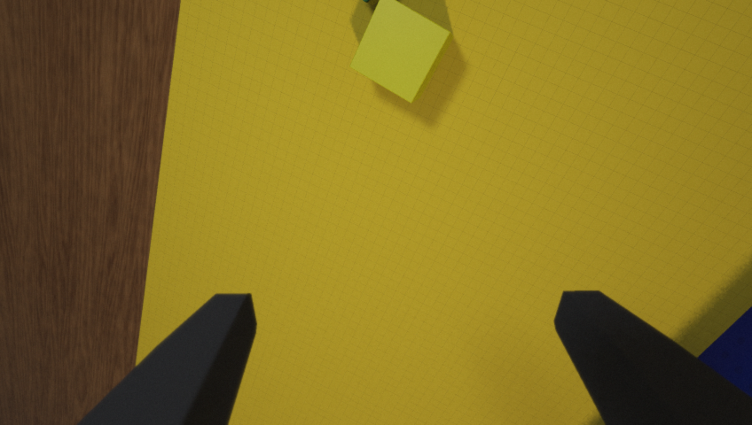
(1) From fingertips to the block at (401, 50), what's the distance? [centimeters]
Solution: I'd put it at 25 centimeters.
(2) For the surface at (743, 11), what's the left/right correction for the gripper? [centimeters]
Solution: That's 28 centimeters to the right.
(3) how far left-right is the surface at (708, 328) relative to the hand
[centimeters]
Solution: My estimate is 33 centimeters to the right.
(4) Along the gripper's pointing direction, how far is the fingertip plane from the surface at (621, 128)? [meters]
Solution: Approx. 0.25 meters.
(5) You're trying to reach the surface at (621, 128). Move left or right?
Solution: I'm going with right.
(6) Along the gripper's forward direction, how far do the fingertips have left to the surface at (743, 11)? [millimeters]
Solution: 246 millimeters.
